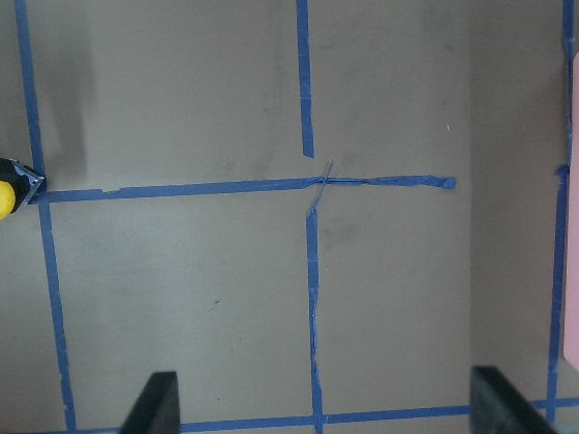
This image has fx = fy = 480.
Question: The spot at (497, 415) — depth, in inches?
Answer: 5.0 in

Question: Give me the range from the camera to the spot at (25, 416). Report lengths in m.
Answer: 0.471 m

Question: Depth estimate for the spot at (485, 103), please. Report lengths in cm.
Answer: 43.2 cm

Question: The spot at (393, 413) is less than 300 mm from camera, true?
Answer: no

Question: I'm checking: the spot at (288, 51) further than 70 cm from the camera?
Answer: no

